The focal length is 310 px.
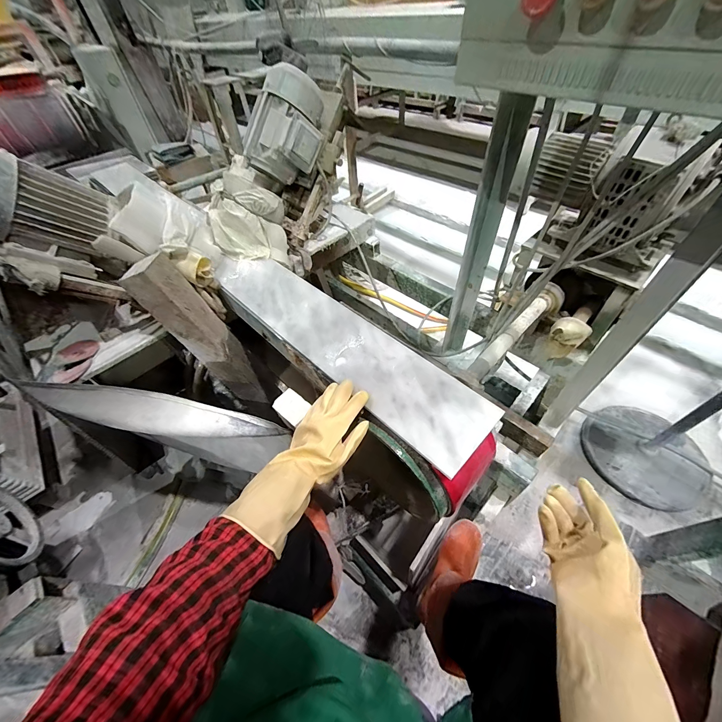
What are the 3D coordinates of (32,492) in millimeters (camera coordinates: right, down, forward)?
(-1024, 410, 977)

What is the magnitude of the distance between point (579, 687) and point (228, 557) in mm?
345

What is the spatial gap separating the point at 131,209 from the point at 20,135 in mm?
1684

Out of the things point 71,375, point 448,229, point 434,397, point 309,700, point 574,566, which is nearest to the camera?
point 309,700

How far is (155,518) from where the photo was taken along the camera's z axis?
1.094 metres

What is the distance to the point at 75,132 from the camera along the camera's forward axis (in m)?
1.761

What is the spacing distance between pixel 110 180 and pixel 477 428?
1.644 metres

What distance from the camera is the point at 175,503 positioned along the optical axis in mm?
1122

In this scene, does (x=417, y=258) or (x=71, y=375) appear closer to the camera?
(x=71, y=375)

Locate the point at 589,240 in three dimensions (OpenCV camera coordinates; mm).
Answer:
(417, -220, 573)

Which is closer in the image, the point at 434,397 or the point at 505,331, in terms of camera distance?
the point at 434,397

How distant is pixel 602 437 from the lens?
1.243 metres

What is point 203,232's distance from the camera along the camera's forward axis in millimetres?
817

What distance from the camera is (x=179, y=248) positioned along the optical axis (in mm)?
701

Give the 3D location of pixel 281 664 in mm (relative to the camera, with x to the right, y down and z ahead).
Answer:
(-87, 332, 343)

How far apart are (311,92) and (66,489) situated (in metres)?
1.532

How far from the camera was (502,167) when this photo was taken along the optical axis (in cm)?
63.8

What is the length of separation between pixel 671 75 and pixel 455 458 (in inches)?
19.11

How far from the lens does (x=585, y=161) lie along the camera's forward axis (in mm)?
727

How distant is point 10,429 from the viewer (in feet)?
3.378

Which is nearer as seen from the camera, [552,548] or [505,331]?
[552,548]

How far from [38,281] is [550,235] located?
45.02 inches

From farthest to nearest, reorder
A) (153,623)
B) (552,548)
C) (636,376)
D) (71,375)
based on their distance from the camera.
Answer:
(636,376)
(71,375)
(552,548)
(153,623)
